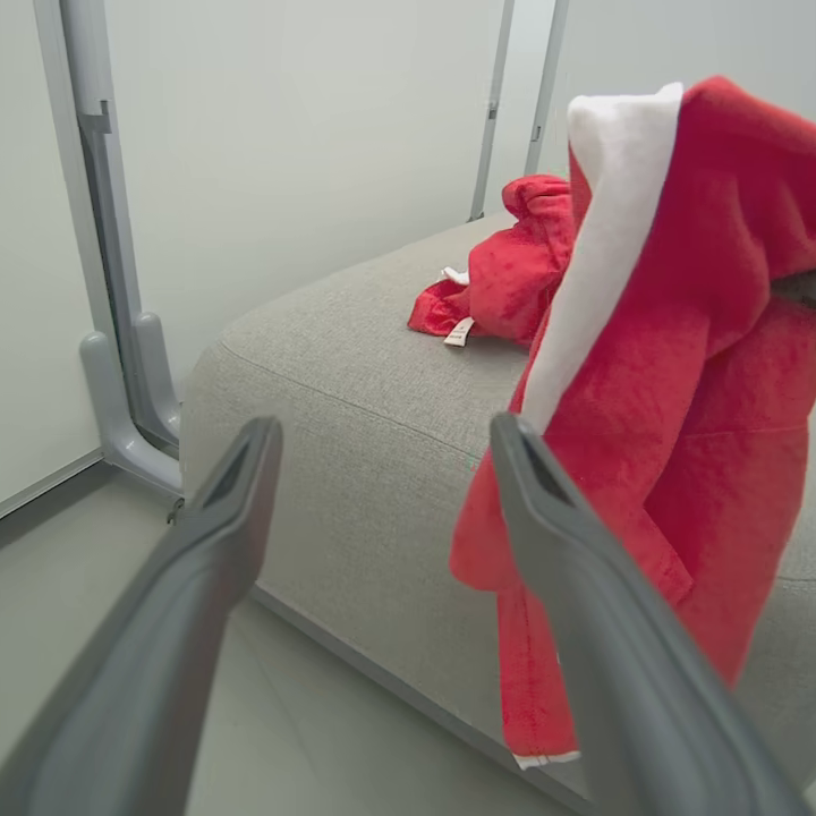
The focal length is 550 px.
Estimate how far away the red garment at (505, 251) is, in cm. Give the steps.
Physical size ~ 12.0 cm
Edge pixels: (474, 320), (541, 174)
Apparent size = sqrt((541 - 474)**2 + (320 - 174)**2) = 161 px
Depth = focal length * physical size / apparent size = 550 * 12.0 / 161 = 41.0 cm
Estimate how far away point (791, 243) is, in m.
0.182
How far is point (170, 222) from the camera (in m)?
0.739
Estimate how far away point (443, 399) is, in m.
0.406
